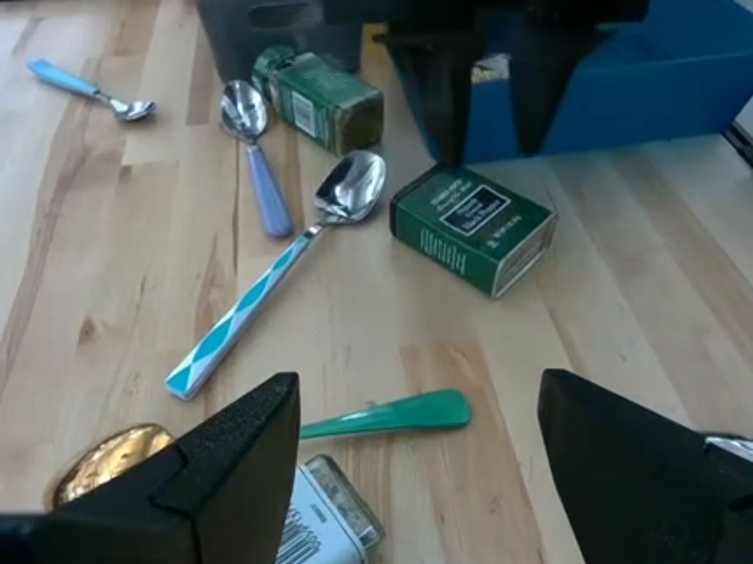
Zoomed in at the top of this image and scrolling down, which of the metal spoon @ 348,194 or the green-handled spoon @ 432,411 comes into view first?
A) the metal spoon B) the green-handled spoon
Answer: A
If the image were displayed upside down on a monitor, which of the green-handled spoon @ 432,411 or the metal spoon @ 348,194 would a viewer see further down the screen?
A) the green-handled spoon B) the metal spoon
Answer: B
